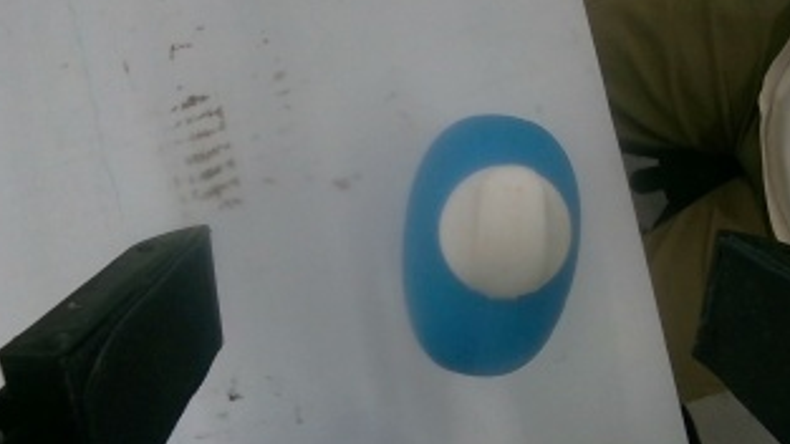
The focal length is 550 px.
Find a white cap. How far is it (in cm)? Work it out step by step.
Pixel: (506, 228)
Edges: (457, 278), (550, 185)
Span in the image = sqrt((550 - 457)^2 + (278 - 185)^2) = 132 px
Real span: about 3.2 cm
Depth = focal length * real span / span in the image = 550 * 3.2 / 132 = 13.3 cm
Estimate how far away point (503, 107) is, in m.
0.324
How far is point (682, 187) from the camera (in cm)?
56.8
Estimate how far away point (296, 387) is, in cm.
33.0
